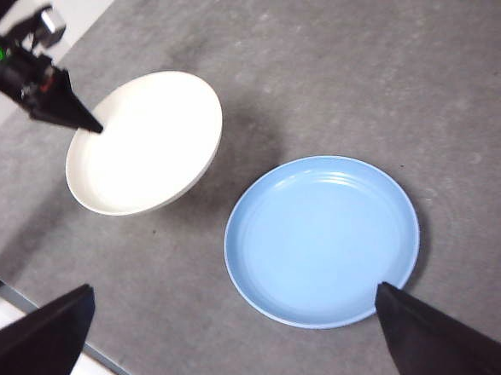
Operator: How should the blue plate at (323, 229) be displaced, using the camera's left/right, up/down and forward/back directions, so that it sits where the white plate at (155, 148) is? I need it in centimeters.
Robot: 19.2 cm left, then 9.4 cm up, then 3.2 cm forward
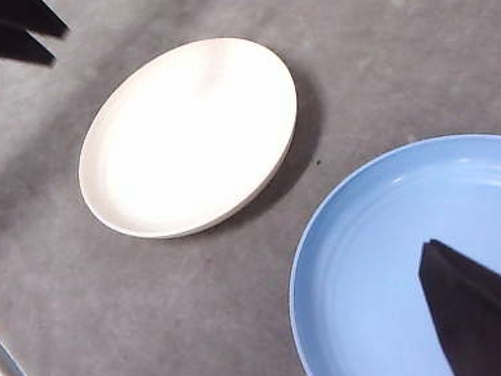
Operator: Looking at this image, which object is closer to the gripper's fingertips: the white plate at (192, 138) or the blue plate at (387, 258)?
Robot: the blue plate
